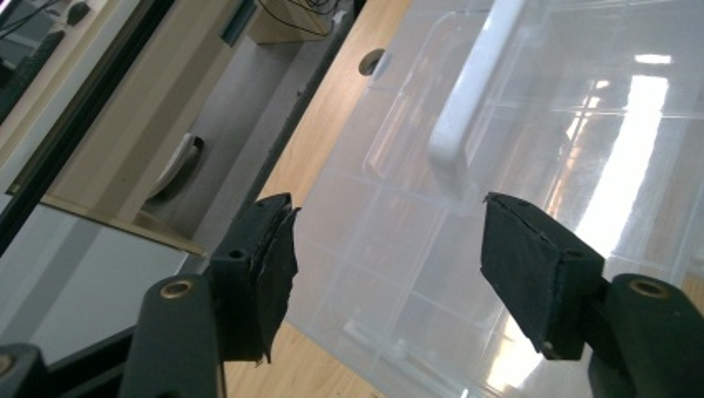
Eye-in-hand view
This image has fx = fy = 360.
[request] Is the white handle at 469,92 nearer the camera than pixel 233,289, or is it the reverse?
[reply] Pixel 233,289
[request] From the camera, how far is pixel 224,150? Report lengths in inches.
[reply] 67.9in
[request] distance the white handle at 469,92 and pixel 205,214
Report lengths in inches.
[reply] 63.5in
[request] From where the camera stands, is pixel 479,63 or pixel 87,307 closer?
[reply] Pixel 479,63
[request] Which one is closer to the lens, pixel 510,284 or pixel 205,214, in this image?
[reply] Pixel 510,284
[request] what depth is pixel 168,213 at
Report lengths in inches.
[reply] 68.9in
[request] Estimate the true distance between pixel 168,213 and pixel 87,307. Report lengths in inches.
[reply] 24.2in
